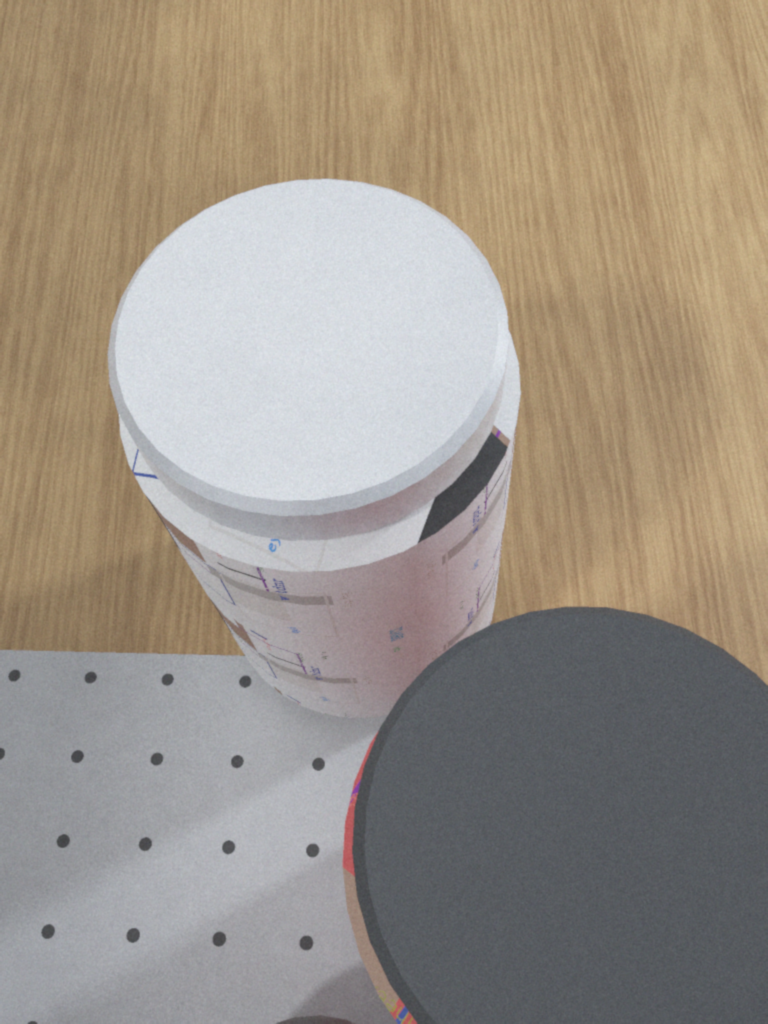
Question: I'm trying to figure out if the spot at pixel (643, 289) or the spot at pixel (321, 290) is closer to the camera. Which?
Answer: In the depth comparison of the spot at pixel (643, 289) and the spot at pixel (321, 290), the closer one is the spot at pixel (321, 290).

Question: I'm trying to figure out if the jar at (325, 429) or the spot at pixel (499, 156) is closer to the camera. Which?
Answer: In the depth comparison of the jar at (325, 429) and the spot at pixel (499, 156), the closer one is the jar at (325, 429).

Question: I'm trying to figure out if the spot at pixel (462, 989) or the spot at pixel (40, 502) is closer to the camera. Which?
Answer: In the depth comparison of the spot at pixel (462, 989) and the spot at pixel (40, 502), the closer one is the spot at pixel (462, 989).

